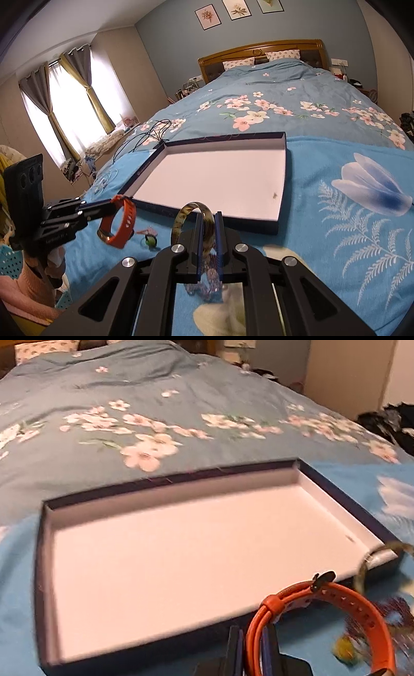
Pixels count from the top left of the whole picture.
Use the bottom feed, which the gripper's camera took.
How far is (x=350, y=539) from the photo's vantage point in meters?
0.297

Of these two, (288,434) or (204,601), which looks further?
(288,434)

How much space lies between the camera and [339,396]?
7.180 ft

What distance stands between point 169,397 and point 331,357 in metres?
1.747

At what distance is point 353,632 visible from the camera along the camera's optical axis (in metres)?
0.200

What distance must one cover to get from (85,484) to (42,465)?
10.9 cm

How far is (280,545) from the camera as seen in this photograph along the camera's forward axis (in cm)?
28.5

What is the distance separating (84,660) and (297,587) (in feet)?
0.403

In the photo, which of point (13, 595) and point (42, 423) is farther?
point (42, 423)

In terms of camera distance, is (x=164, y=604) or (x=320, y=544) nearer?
(x=164, y=604)

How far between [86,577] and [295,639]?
0.172 metres

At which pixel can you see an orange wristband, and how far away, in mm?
(365, 621), 128 mm

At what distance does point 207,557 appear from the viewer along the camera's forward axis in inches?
10.57

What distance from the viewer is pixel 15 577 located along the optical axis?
237 mm

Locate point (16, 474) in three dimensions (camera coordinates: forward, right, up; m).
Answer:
(0.496, -0.347, 0.071)

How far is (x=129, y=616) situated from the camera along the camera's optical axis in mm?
214

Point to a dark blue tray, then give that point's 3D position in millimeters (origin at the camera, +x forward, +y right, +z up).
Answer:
(104, 671), at (164, -65, -94)

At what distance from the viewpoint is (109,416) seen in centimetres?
76.9

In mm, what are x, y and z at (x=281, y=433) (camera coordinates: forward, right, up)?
(800, 188, 199)
